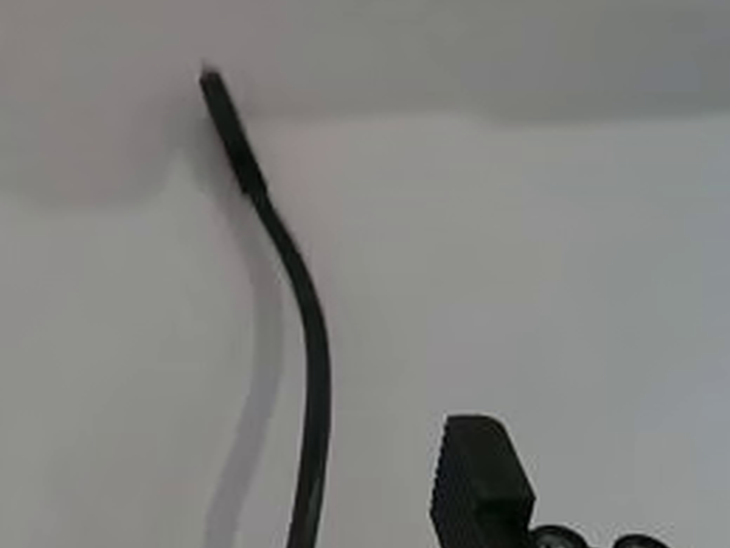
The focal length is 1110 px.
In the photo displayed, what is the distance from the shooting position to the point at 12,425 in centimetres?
28.9

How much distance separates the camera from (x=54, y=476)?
279 millimetres

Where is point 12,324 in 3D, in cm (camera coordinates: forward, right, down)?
(31.3, -10.3, 1.4)

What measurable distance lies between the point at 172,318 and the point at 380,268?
0.212 feet

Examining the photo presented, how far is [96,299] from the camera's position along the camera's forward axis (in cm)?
32.2

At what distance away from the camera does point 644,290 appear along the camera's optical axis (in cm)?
32.9

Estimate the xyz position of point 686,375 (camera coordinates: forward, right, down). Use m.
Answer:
(0.309, 0.083, 0.027)

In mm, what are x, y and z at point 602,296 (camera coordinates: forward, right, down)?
(327, 65, 7)

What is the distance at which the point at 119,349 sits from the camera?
1.017 feet

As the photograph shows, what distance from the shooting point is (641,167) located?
1.201 ft

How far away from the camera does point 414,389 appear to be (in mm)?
308

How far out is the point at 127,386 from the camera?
0.986 feet

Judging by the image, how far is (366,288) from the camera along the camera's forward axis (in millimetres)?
335

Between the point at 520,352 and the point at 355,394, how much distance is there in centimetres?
4.6

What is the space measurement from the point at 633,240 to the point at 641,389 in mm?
56
